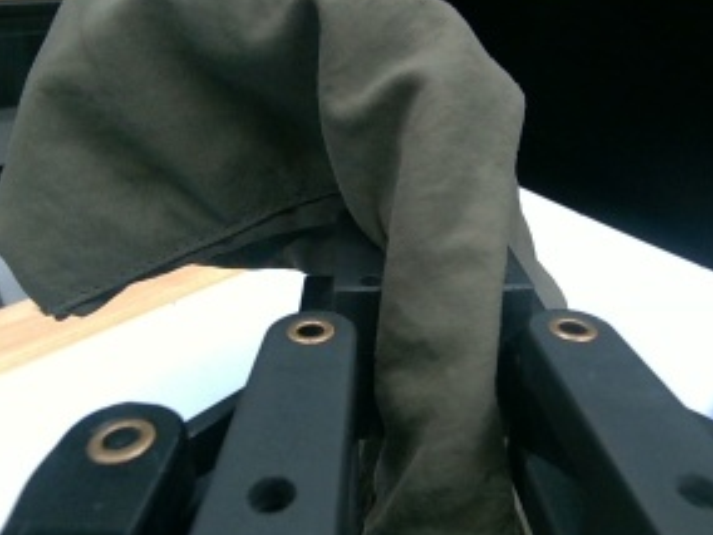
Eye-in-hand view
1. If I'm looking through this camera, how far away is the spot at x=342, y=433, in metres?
0.058 m
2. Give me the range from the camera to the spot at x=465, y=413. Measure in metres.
0.077 m
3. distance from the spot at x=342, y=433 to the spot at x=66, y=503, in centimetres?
2.7 cm
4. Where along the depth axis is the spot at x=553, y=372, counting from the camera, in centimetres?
6.8 cm
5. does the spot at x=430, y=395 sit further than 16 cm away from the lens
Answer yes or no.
No
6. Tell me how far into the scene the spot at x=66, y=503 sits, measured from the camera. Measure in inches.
2.1 in
